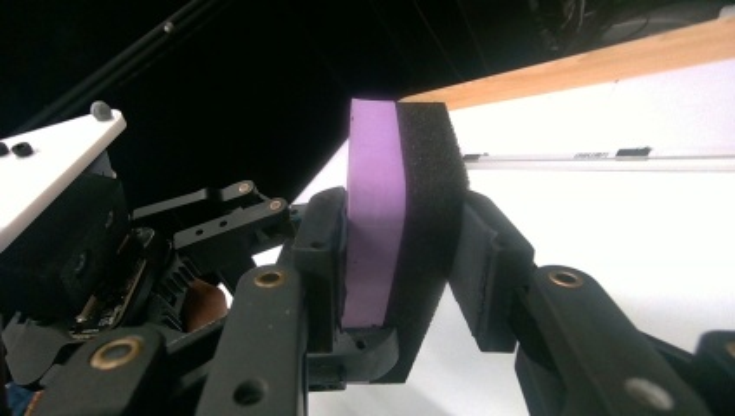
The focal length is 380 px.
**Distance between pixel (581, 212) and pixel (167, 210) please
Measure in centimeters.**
23.7 cm

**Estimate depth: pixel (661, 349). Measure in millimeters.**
66 mm

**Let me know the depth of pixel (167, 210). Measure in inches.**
6.3 in

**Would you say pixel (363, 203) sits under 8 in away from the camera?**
yes

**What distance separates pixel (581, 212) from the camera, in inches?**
9.4 in

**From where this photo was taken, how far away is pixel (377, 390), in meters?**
0.240 m

